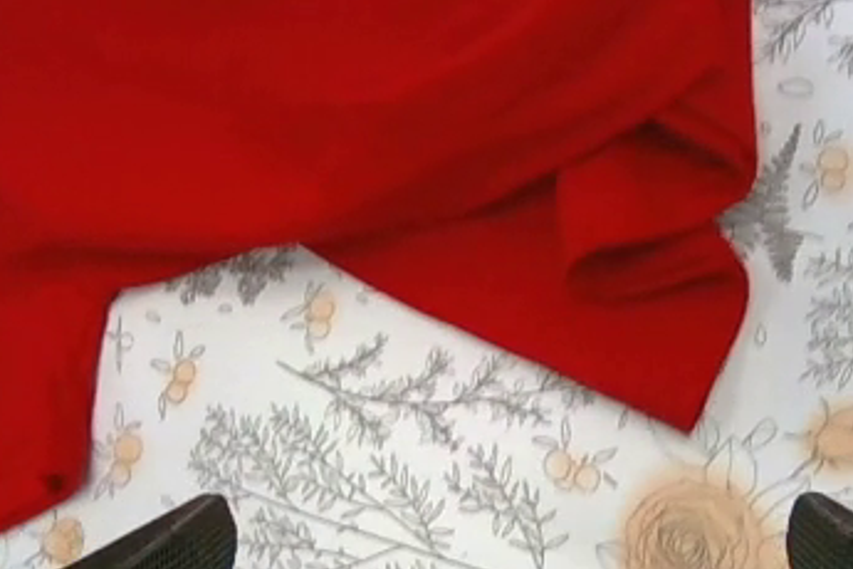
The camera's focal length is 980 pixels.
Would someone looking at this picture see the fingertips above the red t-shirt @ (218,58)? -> no
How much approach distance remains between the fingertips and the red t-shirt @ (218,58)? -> roughly 10.2 inches
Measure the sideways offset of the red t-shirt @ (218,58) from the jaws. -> 4.6 inches left
